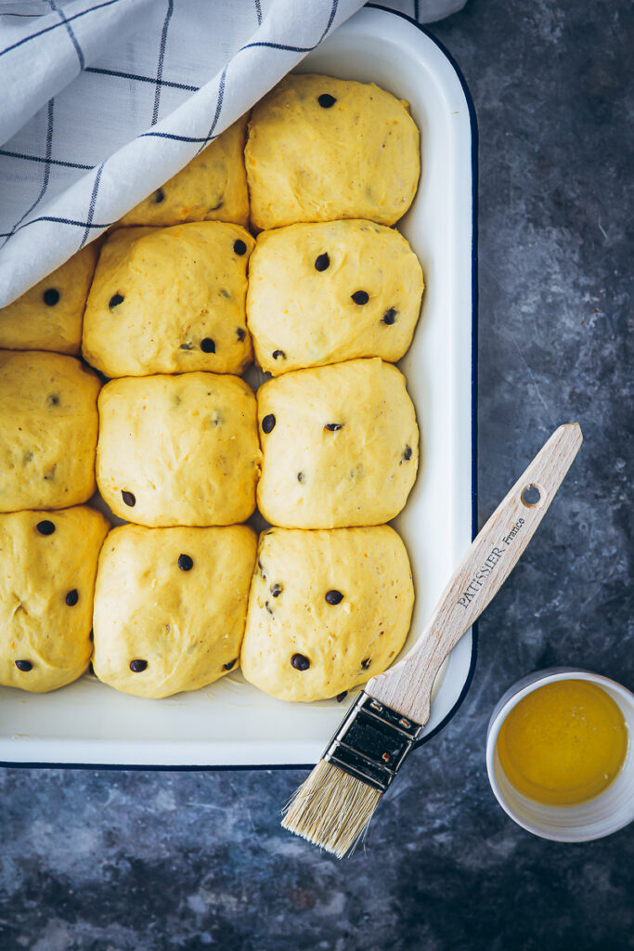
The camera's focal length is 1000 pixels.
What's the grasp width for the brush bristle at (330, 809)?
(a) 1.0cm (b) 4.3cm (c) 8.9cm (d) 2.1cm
(b)
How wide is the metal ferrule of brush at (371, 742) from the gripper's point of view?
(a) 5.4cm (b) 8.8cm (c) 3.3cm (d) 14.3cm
(c)
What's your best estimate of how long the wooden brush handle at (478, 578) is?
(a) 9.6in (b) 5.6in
(b)
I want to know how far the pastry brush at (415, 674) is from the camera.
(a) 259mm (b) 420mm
(b)
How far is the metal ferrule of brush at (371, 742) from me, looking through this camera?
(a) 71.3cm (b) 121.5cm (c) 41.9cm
(c)
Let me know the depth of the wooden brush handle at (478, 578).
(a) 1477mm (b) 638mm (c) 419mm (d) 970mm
(c)
